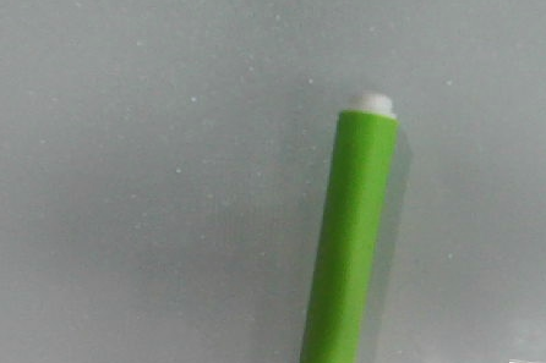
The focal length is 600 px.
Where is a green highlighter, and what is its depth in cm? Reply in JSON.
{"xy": [365, 143], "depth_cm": 15.4}
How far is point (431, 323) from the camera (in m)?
0.17
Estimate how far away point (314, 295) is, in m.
0.17
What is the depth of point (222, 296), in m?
0.18
